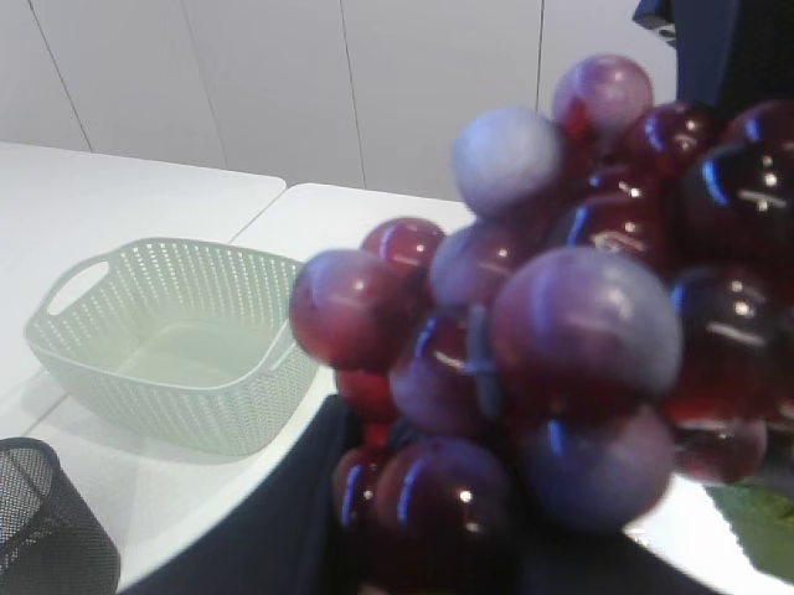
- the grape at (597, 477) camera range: 6.7 centimetres.
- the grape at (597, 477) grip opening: 1.6 centimetres.
